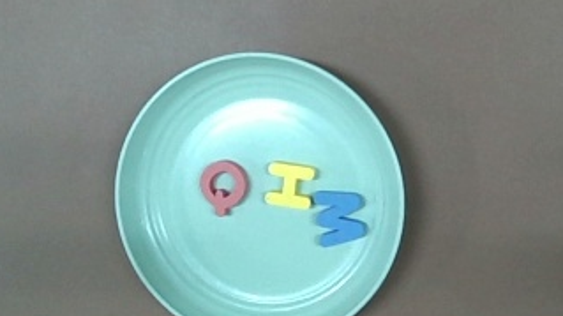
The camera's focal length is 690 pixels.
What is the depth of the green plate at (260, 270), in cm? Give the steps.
True size ≈ 19.8 cm
Edges: (115, 199), (403, 199)
Size in pixels = 403 − 115 = 288 px
Depth = focal length × true size / size in pixels = 690 × 19.8 / 288 = 47.4 cm
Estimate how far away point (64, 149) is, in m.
0.501
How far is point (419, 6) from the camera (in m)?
0.460
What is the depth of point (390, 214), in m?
0.455
